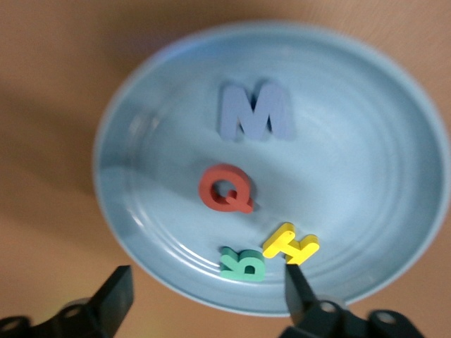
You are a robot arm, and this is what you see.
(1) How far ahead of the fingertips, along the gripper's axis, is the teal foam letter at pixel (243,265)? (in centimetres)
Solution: Close to 3 cm.
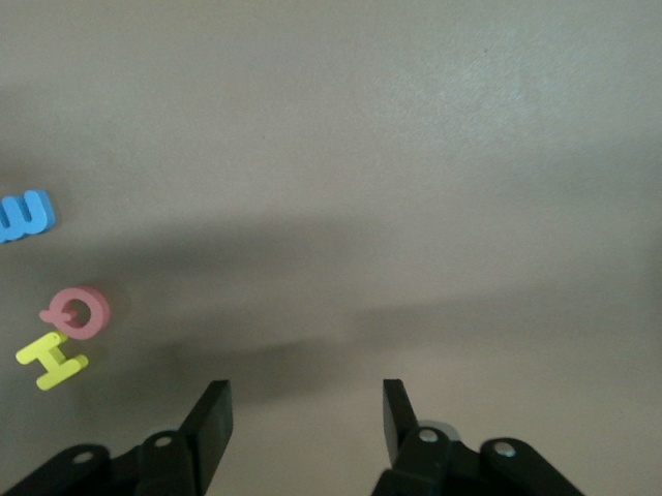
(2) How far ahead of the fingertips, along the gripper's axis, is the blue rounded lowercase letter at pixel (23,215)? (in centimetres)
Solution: Close to 7 cm.
